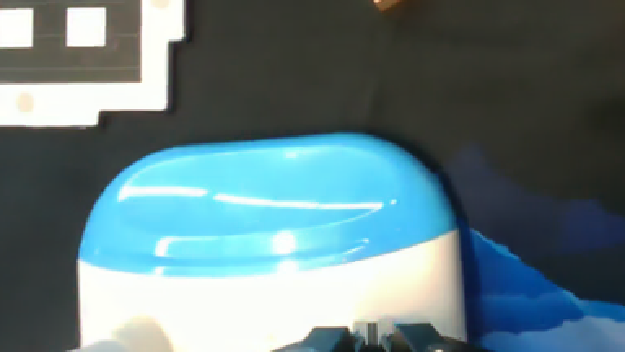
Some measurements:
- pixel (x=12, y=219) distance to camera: 35 cm
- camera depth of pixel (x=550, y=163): 30 cm
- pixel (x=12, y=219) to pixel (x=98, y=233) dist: 6 cm
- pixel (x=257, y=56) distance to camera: 32 cm
